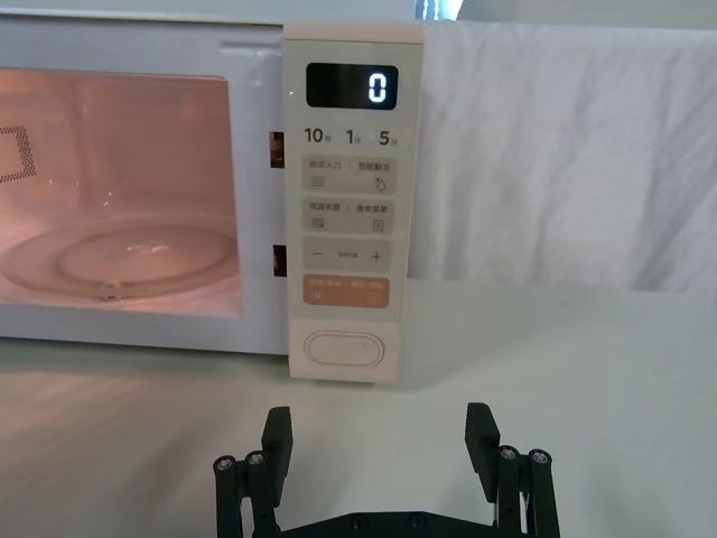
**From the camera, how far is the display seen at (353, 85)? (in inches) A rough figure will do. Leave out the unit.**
10

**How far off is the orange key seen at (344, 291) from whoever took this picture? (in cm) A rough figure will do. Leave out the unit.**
30

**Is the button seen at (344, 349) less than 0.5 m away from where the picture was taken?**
yes

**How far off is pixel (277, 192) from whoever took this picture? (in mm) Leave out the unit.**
280

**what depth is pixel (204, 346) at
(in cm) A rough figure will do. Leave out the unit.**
33

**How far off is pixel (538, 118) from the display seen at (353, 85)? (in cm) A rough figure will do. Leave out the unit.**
41

